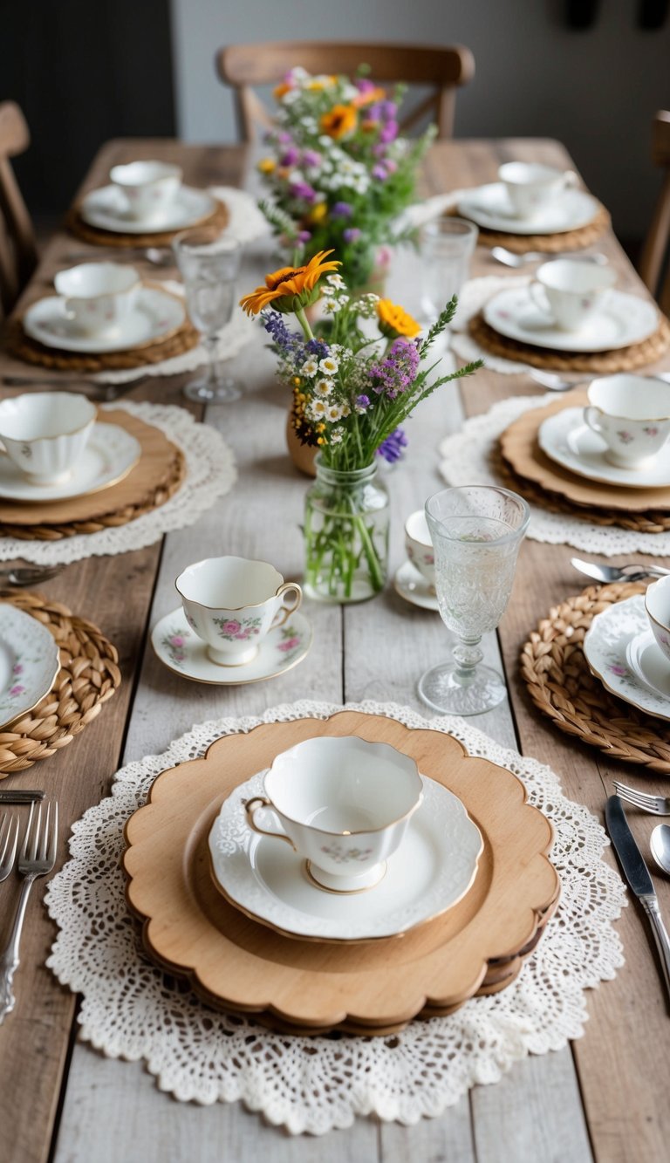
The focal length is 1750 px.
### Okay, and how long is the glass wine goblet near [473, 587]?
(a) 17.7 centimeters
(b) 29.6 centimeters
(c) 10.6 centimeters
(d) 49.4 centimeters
(a)

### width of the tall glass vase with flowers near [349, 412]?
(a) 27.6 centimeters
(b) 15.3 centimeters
(b)

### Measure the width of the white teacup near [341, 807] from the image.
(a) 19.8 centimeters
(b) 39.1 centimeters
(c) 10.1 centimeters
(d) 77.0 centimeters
(c)

